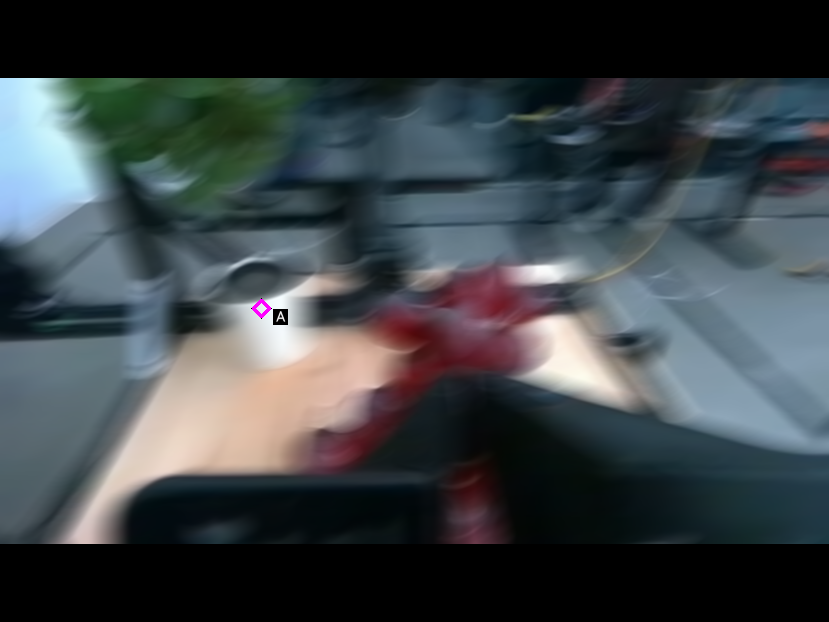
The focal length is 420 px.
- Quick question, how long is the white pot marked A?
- Around 17.0 cm long.
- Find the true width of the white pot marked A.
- I'd estimate 11.8 cm.
